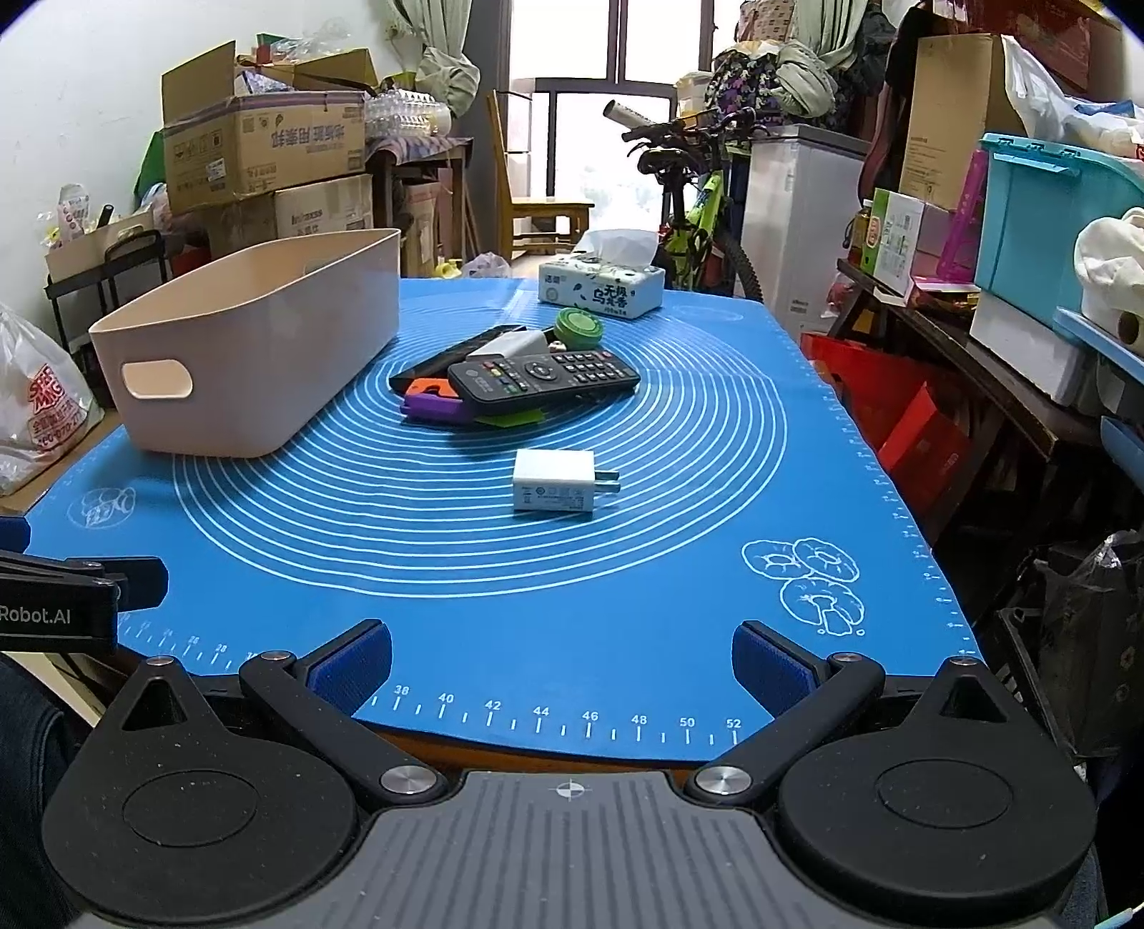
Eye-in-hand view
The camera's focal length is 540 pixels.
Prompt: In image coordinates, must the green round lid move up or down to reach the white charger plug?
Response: down

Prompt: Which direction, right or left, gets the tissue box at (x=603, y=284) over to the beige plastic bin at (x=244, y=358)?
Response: left

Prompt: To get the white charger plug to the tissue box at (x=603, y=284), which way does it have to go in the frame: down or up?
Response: up

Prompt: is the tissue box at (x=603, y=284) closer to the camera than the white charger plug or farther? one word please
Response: farther

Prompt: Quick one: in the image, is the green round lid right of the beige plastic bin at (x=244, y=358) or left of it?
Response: right

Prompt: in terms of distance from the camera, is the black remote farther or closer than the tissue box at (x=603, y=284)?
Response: closer

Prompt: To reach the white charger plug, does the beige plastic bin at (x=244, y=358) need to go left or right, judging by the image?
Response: right

